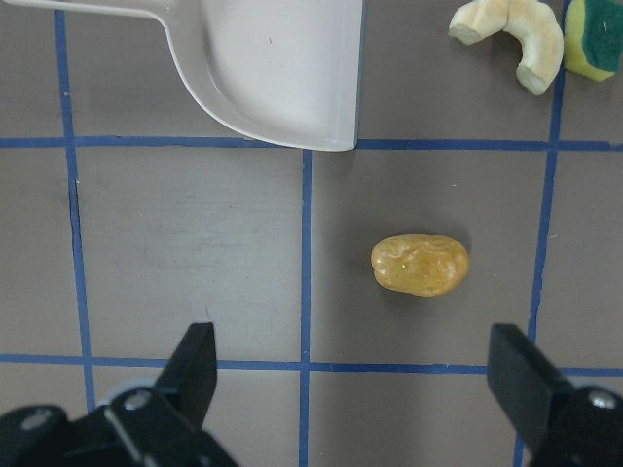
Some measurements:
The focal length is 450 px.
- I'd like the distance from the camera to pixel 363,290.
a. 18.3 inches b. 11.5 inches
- a
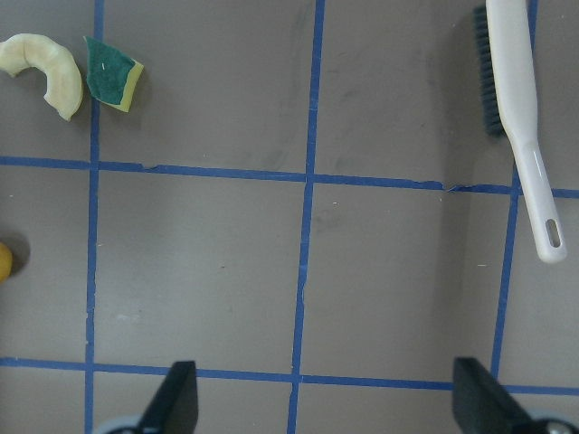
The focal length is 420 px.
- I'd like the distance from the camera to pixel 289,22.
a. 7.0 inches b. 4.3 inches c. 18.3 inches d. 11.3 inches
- c
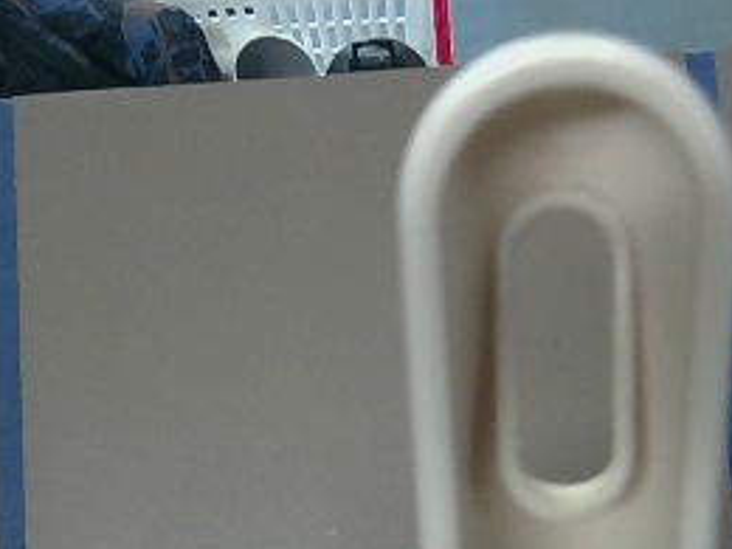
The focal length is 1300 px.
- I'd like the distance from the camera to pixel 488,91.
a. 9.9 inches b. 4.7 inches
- b
